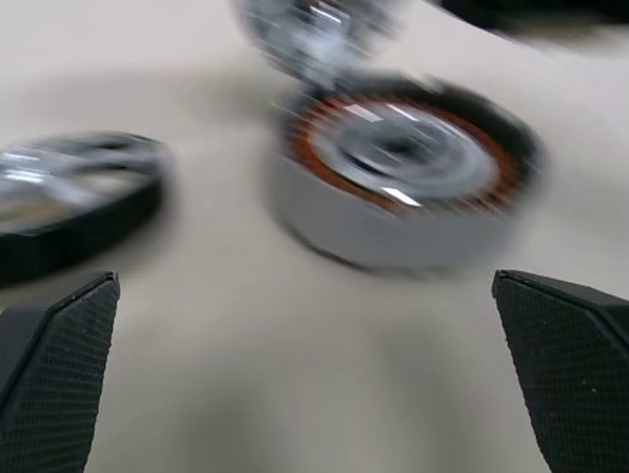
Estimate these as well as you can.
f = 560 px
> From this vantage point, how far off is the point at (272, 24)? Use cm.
19.1 cm
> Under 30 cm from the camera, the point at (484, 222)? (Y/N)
Y
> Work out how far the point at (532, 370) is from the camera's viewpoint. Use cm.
9.4 cm
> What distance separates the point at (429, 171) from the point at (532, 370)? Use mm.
104 mm
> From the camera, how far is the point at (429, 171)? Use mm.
189 mm
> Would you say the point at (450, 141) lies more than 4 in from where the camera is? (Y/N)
Y
